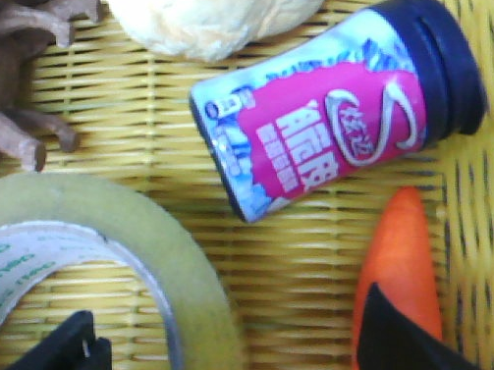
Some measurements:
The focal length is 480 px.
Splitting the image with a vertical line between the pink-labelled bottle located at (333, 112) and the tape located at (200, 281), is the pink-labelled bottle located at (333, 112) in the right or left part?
right
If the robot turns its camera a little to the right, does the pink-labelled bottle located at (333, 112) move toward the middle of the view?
yes
